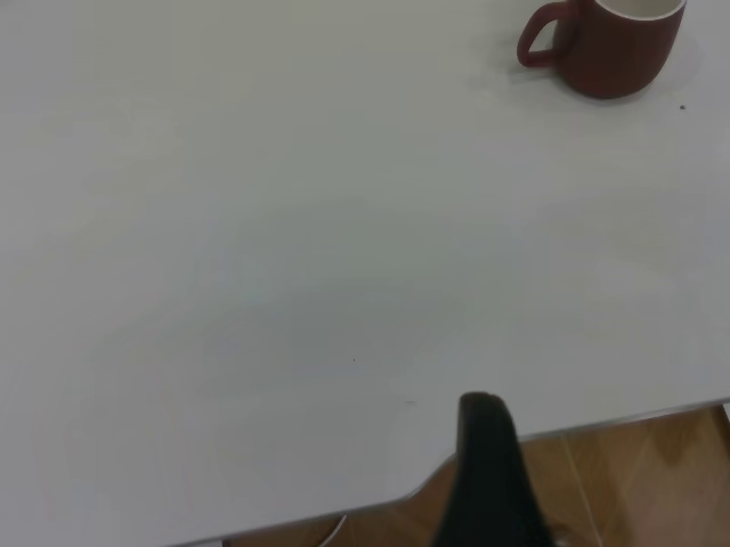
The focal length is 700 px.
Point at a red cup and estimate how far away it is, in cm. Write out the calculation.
Location: (611, 45)
Edges: (517, 49), (671, 49)
Size in pixels = 671 − 517 = 154 px
Actual size ≈ 11.8 cm
Depth = focal length × actual size / size in pixels = 700 × 11.8 / 154 = 53.6 cm
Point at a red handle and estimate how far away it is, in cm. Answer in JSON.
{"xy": [549, 56], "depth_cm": 59.7}
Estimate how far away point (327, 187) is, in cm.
55.6
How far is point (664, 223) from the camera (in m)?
0.541
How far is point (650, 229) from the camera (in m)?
0.539
